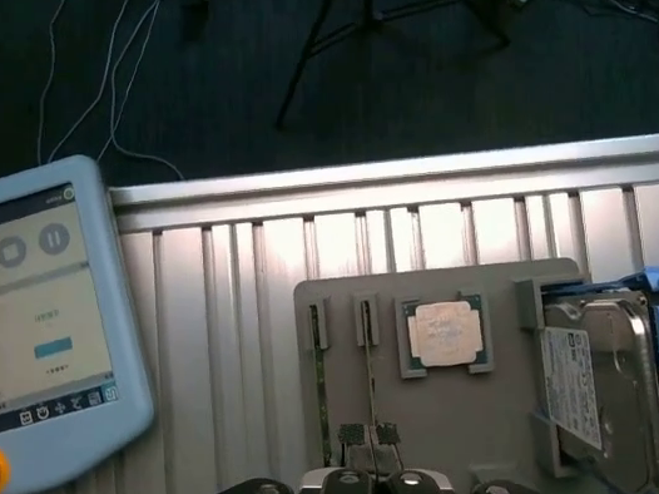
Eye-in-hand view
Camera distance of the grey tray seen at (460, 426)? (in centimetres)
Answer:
34.3
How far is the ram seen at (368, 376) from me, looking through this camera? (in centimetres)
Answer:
32.9
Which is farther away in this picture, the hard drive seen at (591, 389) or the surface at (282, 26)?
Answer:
surface at (282, 26)
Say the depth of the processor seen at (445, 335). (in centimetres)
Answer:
34.0
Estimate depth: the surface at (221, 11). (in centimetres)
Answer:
133.1
